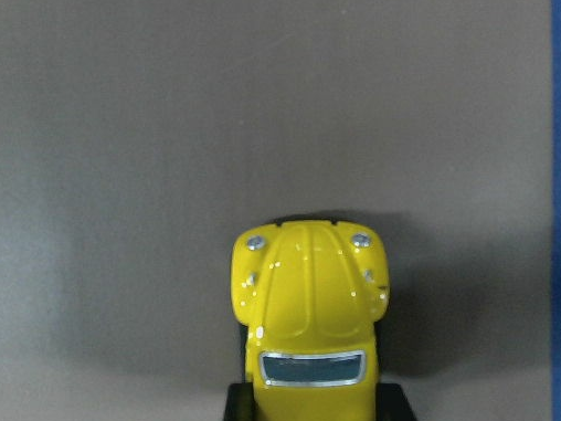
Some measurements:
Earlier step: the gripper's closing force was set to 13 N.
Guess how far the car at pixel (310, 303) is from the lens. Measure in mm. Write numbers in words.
One hundred fifty-two millimetres.
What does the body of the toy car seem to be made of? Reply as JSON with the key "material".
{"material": "painted metal or hard plastic"}
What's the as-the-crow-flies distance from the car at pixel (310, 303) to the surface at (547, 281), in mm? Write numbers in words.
Eighty-four millimetres.
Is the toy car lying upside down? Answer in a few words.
No, it isn't.
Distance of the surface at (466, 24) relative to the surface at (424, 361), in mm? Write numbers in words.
One hundred thirteen millimetres.
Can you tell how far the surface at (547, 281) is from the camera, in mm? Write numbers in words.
One hundred seventy-three millimetres.
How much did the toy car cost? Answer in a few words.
Can't tell from the photo.
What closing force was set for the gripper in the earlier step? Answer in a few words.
13 N
